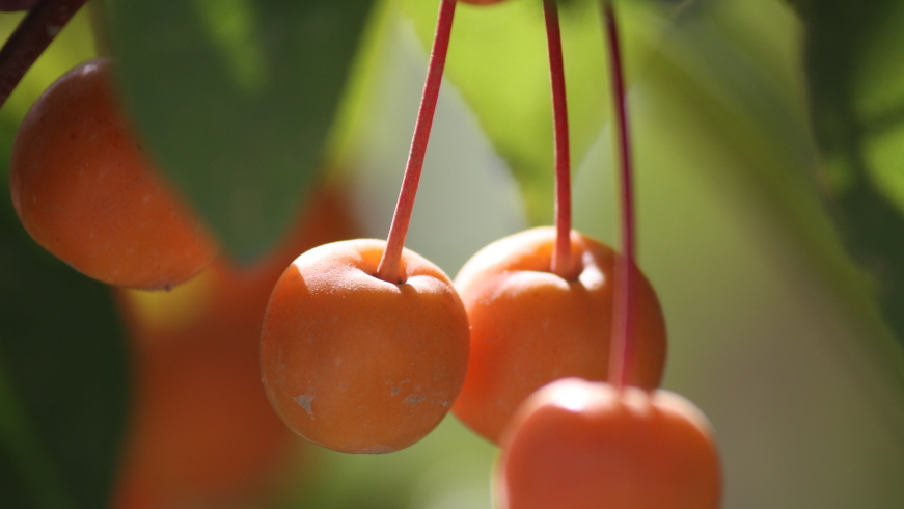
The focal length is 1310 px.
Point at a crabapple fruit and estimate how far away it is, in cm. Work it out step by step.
Location: (100, 188)
Opposite edges: (37, 99), (169, 286)
Size in pixels = sqrt((169 - 37)^2 + (286 - 99)^2) = 229 px
Physical size: about 1.3 cm
Depth = focal length * physical size / size in pixels = 1310 * 1.3 / 229 = 7.4 cm
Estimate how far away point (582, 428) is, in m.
0.071
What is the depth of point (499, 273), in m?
0.079
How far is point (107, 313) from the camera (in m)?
0.101
